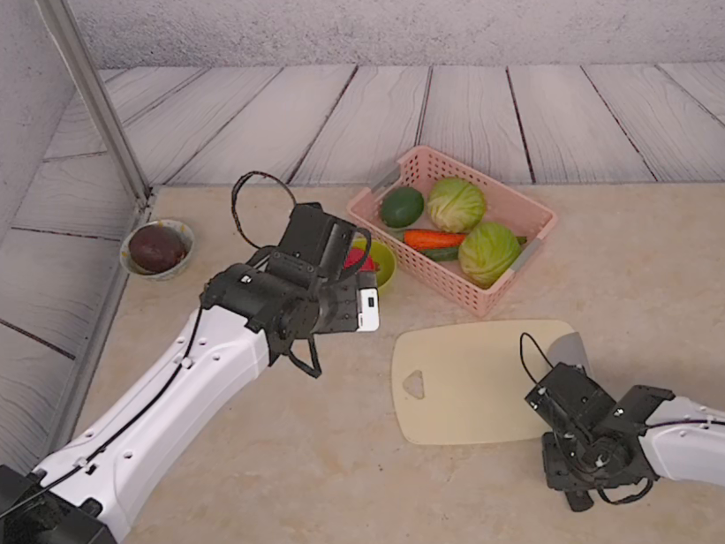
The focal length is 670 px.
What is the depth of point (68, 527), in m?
0.41
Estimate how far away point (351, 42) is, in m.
1.05
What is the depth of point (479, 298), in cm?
101.5
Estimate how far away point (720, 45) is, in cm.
105.3
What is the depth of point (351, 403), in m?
0.96
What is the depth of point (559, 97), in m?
1.12
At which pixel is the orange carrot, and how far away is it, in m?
(416, 238), 1.121 m
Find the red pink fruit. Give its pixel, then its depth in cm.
(369, 265), 104.2 cm
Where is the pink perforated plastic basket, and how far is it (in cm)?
(442, 283), 104.9 cm
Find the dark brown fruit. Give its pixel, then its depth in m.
(154, 248), 1.065 m
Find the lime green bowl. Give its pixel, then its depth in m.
(379, 253), 1.081 m
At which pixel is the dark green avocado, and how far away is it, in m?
(401, 207), 1.145 m
